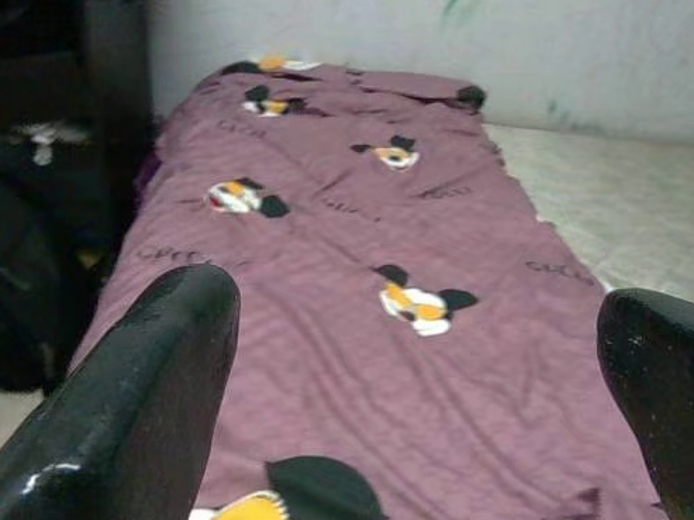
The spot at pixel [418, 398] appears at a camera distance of 56.5 centimetres.
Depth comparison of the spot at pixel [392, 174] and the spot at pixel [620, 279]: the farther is the spot at pixel [392, 174].
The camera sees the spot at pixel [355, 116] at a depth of 120.0 centimetres.
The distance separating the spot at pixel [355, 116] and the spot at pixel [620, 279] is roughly 62.5 centimetres.
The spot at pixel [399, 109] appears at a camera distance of 124.2 centimetres.
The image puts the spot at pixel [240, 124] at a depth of 109.0 centimetres.
